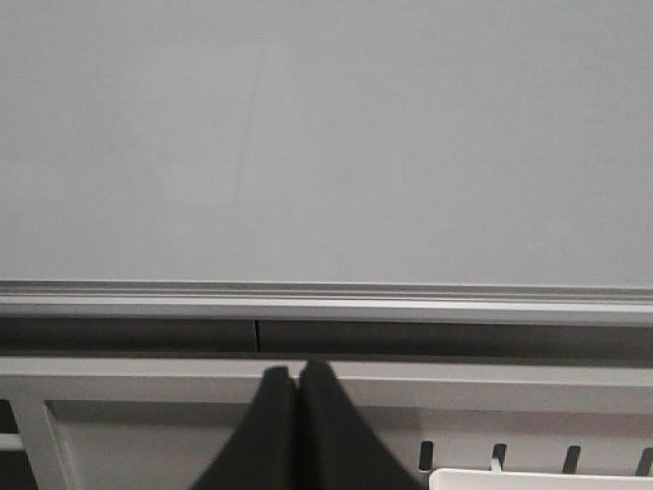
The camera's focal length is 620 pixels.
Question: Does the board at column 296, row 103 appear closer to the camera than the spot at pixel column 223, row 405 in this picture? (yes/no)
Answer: yes

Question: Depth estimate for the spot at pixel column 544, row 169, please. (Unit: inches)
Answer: 10.8

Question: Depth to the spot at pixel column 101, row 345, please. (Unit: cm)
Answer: 33.5

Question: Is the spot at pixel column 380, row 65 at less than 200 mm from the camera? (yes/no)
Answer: no

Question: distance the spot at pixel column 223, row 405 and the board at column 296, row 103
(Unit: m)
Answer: 0.177

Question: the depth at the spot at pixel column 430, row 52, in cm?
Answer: 25.2

